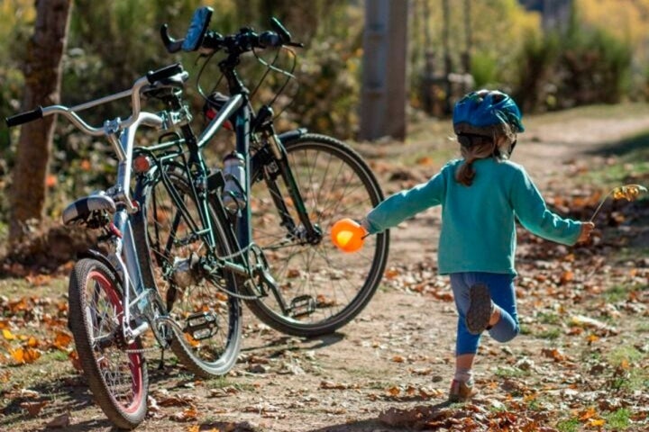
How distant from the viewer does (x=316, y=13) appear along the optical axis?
26.8m

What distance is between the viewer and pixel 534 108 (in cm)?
3741

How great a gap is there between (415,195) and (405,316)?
3.53 metres

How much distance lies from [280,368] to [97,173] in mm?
10852

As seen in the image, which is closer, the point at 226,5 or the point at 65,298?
the point at 65,298

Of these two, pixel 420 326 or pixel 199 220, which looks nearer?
pixel 199 220

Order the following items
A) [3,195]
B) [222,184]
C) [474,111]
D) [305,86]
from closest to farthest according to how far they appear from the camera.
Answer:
[474,111]
[222,184]
[3,195]
[305,86]

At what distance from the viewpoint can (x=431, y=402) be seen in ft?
31.5

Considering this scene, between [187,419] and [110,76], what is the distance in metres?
13.9

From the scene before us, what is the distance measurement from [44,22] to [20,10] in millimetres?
8628

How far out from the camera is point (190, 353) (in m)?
9.66

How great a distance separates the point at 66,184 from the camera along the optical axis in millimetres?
20697

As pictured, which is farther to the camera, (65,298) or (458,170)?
(65,298)

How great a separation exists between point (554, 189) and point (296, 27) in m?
6.88

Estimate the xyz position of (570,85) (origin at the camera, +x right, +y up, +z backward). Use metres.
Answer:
(4.11, 2.19, -39.23)

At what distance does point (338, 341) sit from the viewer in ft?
38.3

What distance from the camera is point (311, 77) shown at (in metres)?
26.9

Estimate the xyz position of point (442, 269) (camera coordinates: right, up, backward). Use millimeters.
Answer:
(467, -213, -9317)

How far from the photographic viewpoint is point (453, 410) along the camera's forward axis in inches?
366

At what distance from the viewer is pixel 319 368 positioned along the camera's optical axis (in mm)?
10680

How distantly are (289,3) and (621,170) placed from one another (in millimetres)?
5842

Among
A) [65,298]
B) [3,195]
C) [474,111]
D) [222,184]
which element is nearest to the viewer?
[474,111]

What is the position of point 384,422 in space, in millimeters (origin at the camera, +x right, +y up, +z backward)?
(229, -789, -8942)
